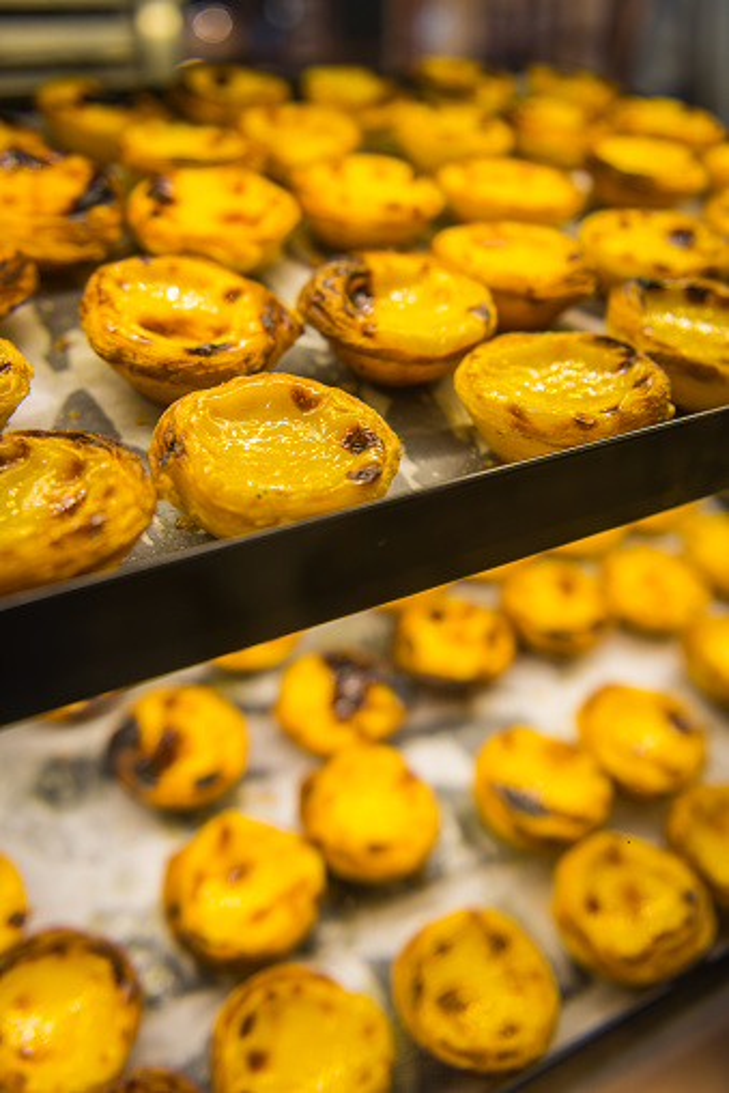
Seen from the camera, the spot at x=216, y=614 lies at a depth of 32.4cm.
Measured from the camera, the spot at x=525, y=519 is 36.4cm away.
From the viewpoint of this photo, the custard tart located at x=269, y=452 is 36.5cm away.
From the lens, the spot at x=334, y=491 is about 34.9cm away.
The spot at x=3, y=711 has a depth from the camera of 30.9cm.
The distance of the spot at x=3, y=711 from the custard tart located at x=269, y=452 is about 11.1cm.
